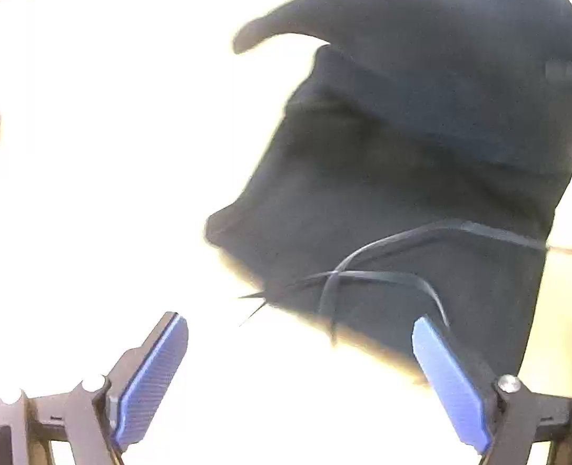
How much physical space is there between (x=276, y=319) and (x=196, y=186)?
0.238 m

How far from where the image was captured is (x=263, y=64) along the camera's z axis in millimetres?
592

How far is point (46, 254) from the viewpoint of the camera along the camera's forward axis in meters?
0.470

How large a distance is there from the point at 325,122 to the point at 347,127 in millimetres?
30

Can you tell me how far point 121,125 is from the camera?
0.567 metres

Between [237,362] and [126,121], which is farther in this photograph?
[126,121]

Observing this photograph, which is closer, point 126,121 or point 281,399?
point 281,399

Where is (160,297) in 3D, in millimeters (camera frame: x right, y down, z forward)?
(-177, 92, 423)

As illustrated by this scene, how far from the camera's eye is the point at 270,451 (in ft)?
1.094

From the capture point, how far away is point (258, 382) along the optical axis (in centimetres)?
36.8

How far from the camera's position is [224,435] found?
34.5 centimetres

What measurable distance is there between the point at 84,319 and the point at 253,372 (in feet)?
0.929

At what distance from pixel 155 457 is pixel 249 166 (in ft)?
1.488

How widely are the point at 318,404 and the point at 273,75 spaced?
56.5 cm

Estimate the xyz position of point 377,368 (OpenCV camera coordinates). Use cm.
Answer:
(11.0, 16.8, 35.7)

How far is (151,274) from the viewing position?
17.26 inches

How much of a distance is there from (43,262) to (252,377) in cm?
42.9

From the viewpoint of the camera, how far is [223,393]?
1.200 feet

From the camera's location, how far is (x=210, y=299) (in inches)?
16.31

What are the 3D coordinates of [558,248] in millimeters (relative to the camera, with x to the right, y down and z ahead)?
(450, 30, 391)
